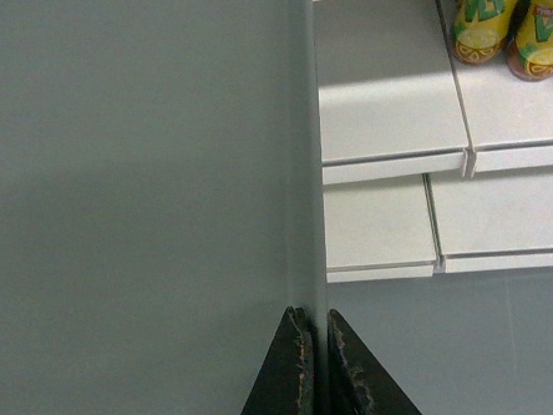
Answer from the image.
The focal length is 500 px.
Prompt: Is the surface at (411, 271) less than 1800 mm out from the lens?
Response: yes

Prompt: Guess how far the tray near (79, 178) is from the lens. Measure in mm.
Response: 133

Prompt: From this vantage point, how far off is the surface at (121, 292)? Measure in mm.
Response: 117

Prompt: Does the surface at (282, 51) lie beyond 300 mm of the camera?
Response: no

Prompt: From where this photo was taken, how far away is the surface at (263, 233)? Measure in mm.
Response: 117

Prompt: More than 200 mm between the camera and the surface at (107, 248)?
Response: no

Prompt: What is the depth value of the surface at (231, 256)? Measure in mm.
Response: 115

Prompt: What distance separates the surface at (161, 318) from the camera? Measure in mm.
Response: 112

